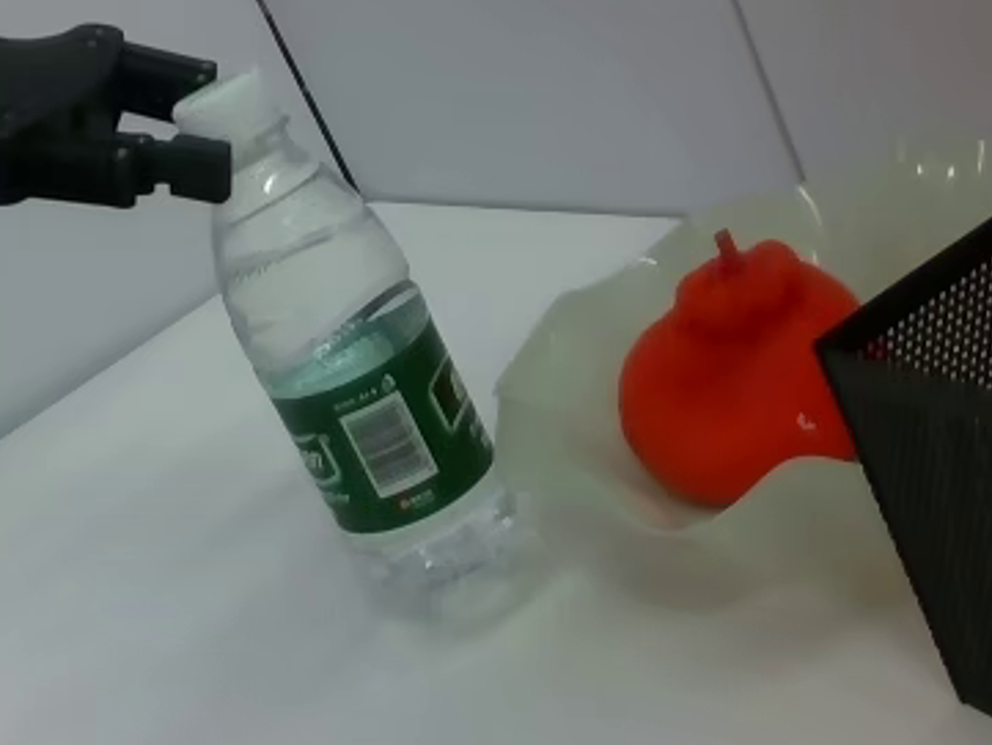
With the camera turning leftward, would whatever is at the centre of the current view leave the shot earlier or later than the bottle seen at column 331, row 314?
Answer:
earlier
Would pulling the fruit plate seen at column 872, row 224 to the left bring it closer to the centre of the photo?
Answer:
yes
